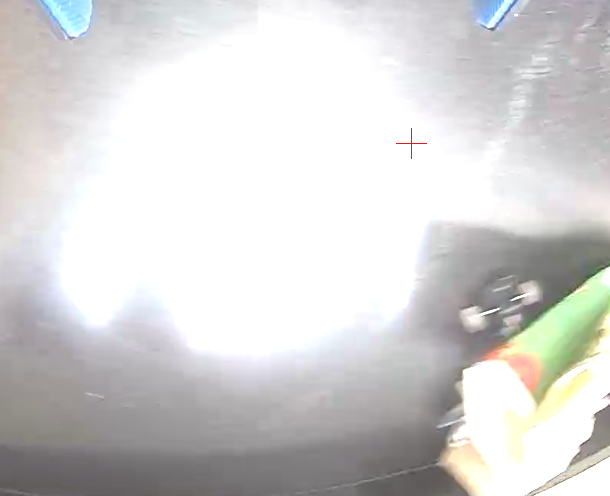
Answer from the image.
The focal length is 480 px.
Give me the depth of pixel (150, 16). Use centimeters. 12.2
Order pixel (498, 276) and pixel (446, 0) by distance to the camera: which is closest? pixel (446, 0)
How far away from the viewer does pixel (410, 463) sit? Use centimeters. 24.6
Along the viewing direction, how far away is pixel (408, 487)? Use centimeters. 23.3
